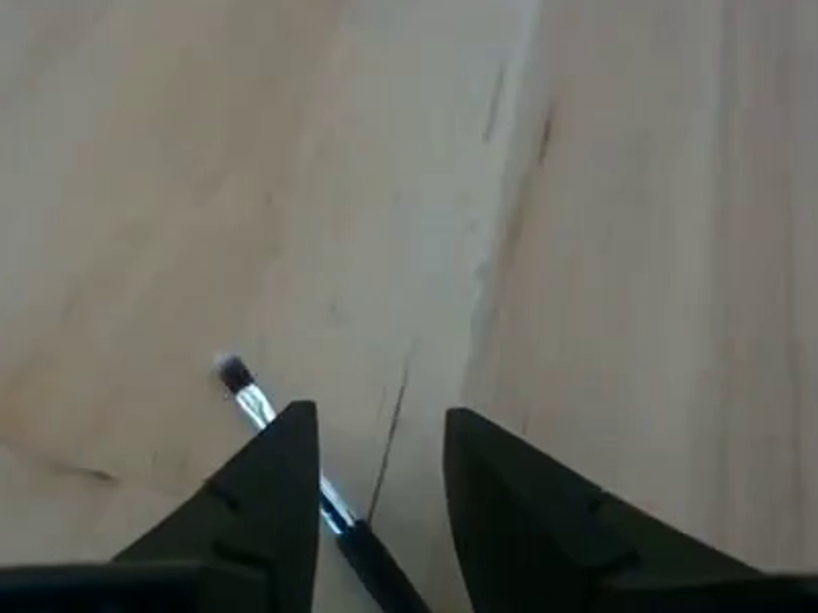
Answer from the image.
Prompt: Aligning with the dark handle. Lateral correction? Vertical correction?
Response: Adjust 1 mm right and 25 mm down.

